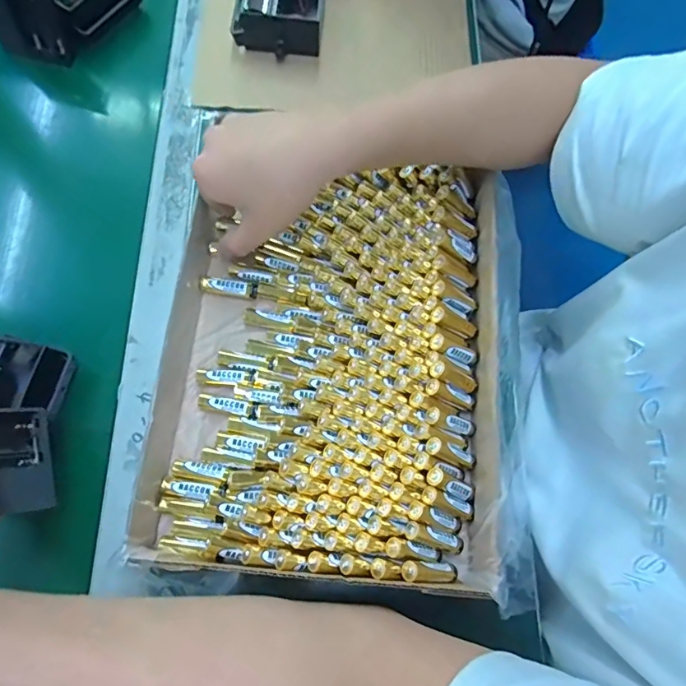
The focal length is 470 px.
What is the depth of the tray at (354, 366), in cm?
39.0
